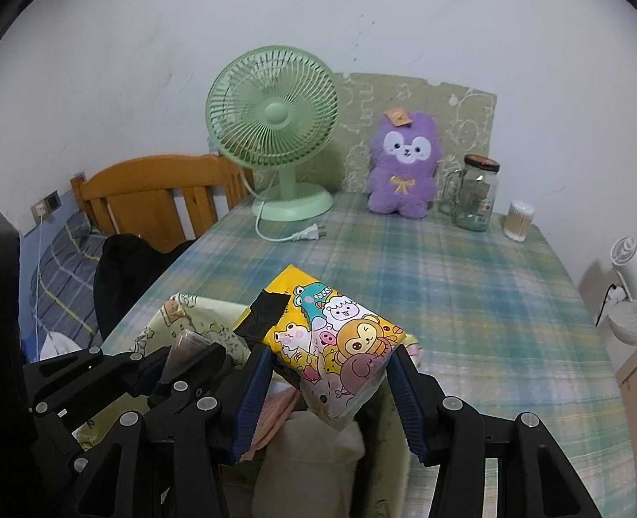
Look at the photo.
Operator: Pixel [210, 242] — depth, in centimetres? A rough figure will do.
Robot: 48 centimetres
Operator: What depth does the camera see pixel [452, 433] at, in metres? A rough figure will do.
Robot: 0.06 metres
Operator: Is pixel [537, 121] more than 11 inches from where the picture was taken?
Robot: yes
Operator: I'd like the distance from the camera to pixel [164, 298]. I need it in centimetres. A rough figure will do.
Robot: 36 centimetres
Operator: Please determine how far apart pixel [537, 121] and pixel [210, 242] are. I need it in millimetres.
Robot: 749 millimetres
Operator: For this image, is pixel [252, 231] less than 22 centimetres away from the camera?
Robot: no
